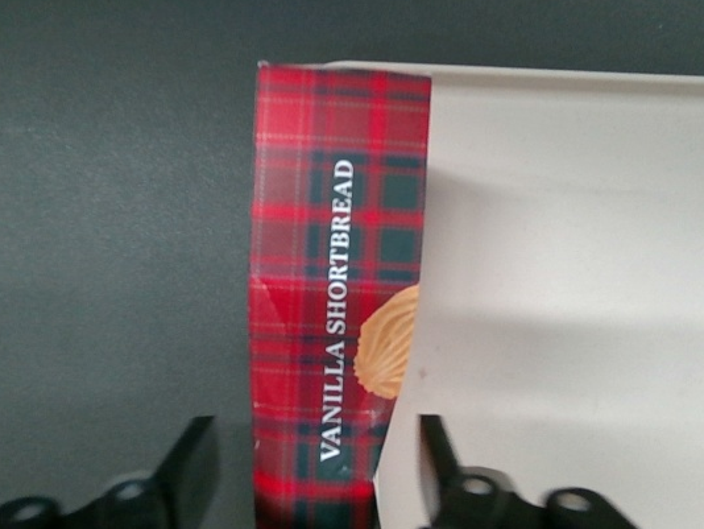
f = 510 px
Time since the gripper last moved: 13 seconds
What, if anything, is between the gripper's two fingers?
A red tartan box
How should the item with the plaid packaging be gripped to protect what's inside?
Gently, without crushing it
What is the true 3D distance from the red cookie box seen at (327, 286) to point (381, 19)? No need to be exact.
about 146mm
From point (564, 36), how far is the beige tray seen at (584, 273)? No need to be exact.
about 105mm
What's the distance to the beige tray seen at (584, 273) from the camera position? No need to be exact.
about 226mm
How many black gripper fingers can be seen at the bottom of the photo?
There are two black gripper fingers.
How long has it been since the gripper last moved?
13 seconds
